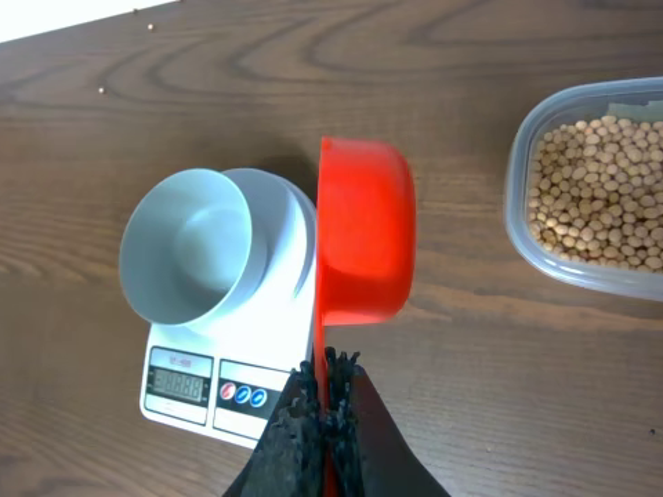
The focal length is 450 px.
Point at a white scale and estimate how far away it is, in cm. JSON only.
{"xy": [218, 363], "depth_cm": 36.1}
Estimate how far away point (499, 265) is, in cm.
31.7
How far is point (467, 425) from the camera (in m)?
0.298
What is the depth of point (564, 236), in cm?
25.3
